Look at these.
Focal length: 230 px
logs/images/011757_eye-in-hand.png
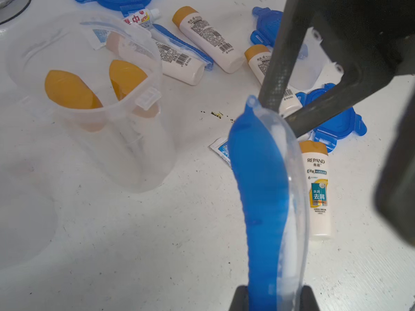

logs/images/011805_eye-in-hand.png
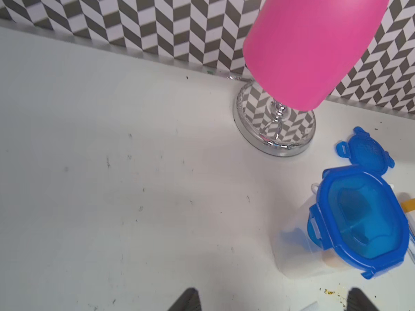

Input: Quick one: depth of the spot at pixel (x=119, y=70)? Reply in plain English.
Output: I'd estimate 40.0 cm.
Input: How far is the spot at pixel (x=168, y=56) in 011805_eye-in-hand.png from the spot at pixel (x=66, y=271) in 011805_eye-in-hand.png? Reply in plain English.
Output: Somewhere around 32.8 cm.
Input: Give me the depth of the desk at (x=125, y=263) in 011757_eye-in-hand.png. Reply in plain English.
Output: 24.8 cm or so.
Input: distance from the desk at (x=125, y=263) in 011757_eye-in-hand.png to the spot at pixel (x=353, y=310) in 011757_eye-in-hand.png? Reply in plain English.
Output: roughly 24.1 cm
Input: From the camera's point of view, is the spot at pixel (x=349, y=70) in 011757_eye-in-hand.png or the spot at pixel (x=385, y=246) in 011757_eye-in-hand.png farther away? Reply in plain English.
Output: Looks like the spot at pixel (x=385, y=246) in 011757_eye-in-hand.png.
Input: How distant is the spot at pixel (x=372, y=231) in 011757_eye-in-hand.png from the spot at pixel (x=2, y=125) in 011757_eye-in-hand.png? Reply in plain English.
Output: Just about 44.0 cm.
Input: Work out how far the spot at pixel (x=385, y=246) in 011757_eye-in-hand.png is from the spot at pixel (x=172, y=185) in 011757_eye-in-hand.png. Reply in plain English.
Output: About 27.0 cm apart.
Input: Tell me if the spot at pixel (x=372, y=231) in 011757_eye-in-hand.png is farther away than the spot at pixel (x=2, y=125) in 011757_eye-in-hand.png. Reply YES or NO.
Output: NO
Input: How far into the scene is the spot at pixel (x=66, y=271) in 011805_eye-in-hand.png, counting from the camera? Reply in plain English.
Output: I'd say 26.7 cm.
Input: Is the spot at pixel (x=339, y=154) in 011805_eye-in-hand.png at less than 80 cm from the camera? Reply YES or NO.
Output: YES
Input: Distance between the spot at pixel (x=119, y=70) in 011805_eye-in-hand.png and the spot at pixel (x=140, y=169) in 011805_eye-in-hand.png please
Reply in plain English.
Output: 16.1 cm
